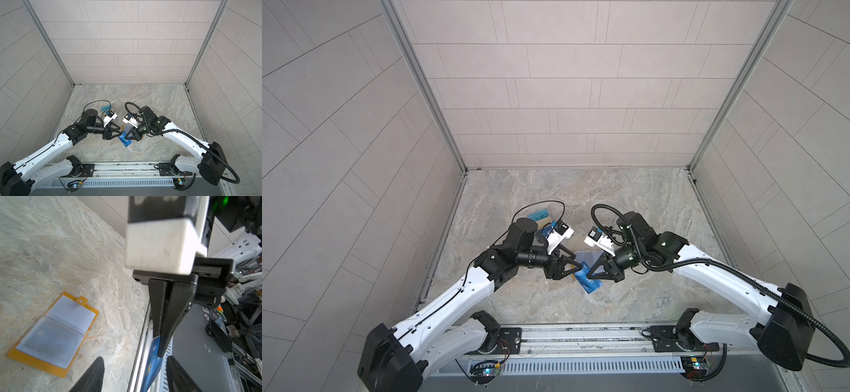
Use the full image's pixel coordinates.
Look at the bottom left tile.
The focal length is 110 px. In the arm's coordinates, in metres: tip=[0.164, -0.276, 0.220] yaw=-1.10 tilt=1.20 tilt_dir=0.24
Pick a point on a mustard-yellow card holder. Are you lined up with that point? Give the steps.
Mustard-yellow card holder: pixel (55, 335)
Spot straight below the gripper: (81, 382)
Offset right in the picture ≈ -0.078 m
Offset up in the picture ≈ 0.077 m
Picture right, in the arm's axes = (cos(yaw), sin(yaw)) = (cos(-1.10), sin(-1.10)) = (0.454, -0.891)
Picture up, in the arm's axes = (-sin(yaw), cos(yaw)) = (0.891, 0.454)
Move = offset right × picture right + offset up × picture up = -0.078 × (0.454, -0.891) + 0.077 × (0.891, 0.454) = (0.033, 0.104) m
Goal = tip + move = (0.164, -0.276) + (0.033, 0.104) = (0.197, -0.172) m
Distance to move = √(0.033² + 0.104²) = 0.109 m
Lined up (within 0.02 m)? 0.109 ≥ 0.02, so no
